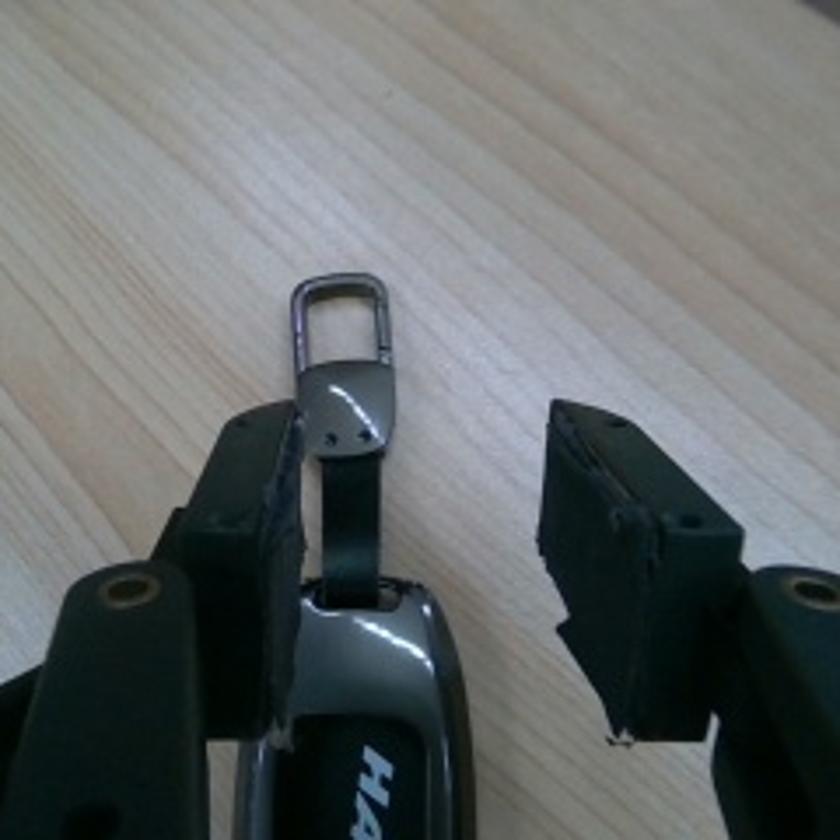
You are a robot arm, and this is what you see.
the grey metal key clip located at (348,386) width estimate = 2.0cm.
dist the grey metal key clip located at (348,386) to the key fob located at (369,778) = 7.3cm.
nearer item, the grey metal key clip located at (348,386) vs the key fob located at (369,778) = The key fob.
